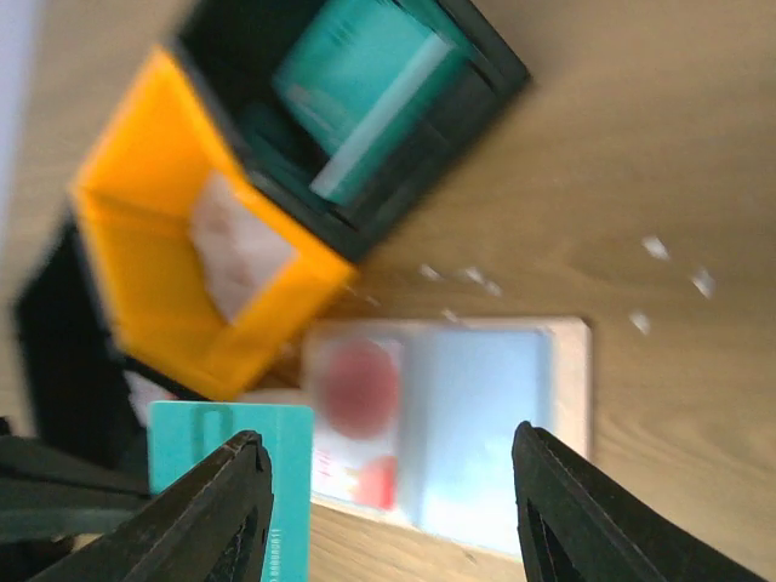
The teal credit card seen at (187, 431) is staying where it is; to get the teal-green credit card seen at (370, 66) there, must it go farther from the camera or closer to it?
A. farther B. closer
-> B. closer
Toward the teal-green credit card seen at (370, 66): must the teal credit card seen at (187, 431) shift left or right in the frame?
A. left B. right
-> B. right
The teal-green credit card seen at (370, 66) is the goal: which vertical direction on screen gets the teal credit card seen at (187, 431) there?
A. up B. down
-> A. up
